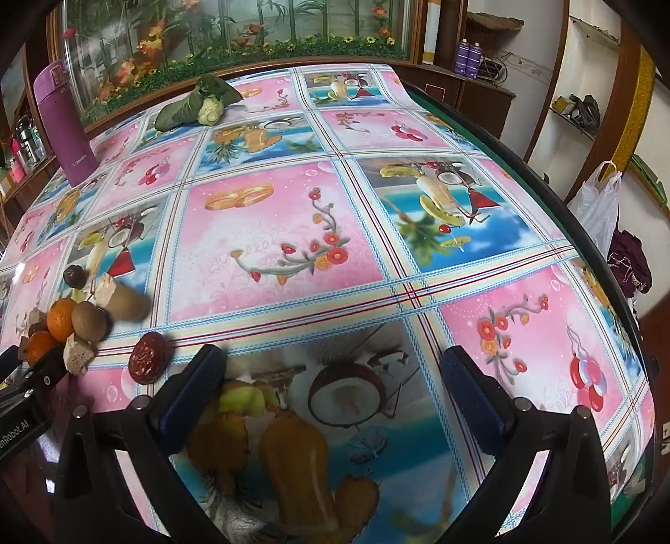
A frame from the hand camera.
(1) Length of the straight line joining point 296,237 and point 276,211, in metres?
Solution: 0.029 m.
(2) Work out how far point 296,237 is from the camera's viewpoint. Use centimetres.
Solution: 15.7 cm.
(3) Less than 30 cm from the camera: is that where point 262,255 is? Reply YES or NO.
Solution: YES.
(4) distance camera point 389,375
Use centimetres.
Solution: 10.9 cm.
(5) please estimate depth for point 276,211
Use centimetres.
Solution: 17.1 cm.
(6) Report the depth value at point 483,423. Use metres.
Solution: 0.064 m.
